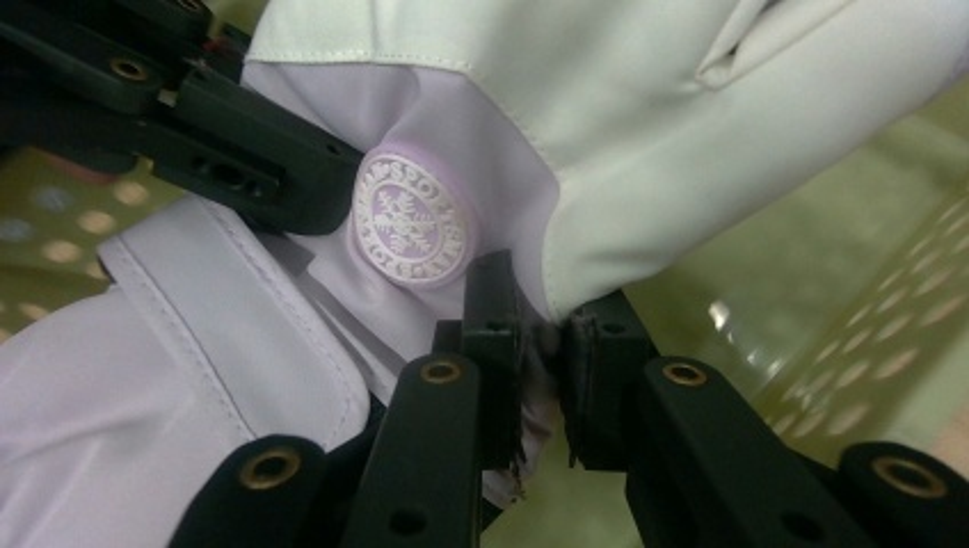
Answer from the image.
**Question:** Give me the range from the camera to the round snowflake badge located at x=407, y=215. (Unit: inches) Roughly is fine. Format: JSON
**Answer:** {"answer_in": 4}

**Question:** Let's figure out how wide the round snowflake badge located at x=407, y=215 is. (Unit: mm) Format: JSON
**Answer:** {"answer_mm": 25}

